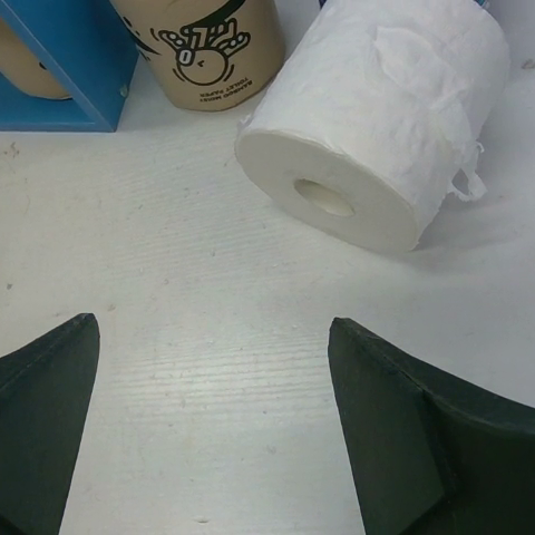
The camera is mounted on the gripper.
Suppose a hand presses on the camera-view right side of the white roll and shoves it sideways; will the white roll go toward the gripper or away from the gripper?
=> toward the gripper
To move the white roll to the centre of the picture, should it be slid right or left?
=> left
